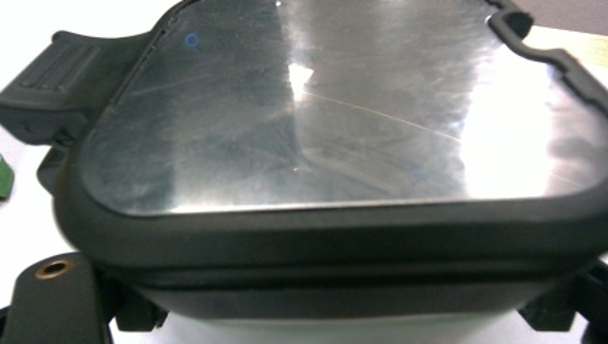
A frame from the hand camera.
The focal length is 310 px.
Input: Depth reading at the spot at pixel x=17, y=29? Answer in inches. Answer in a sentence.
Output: The depth is 11 inches.
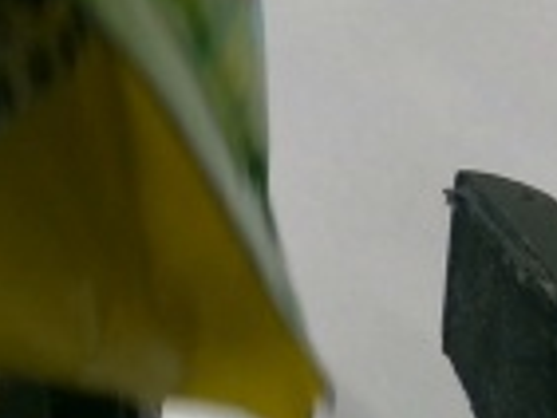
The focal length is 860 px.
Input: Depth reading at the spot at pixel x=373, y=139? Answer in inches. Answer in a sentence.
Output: The depth is 7 inches.
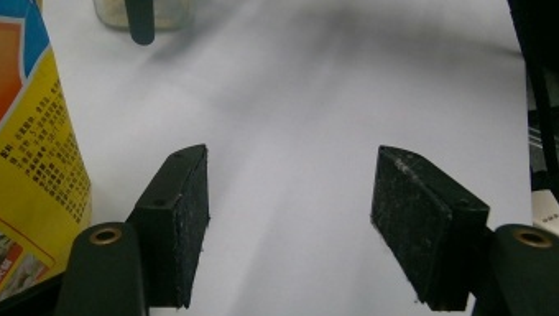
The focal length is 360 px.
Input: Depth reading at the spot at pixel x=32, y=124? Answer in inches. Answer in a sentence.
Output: The depth is 4 inches.
